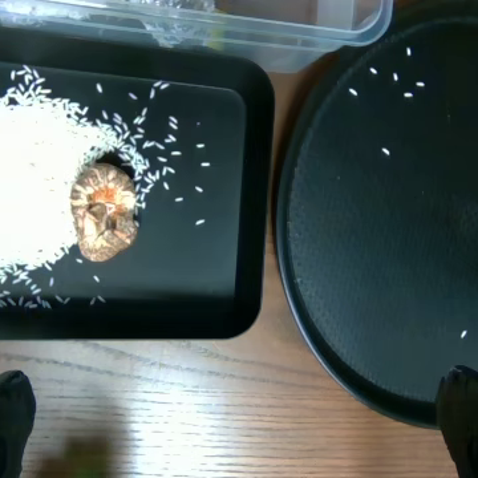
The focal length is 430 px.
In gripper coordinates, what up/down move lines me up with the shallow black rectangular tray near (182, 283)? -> 0.100 m down
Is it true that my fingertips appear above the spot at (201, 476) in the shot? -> yes
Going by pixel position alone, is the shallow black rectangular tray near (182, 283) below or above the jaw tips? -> above
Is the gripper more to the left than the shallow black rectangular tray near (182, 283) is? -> no
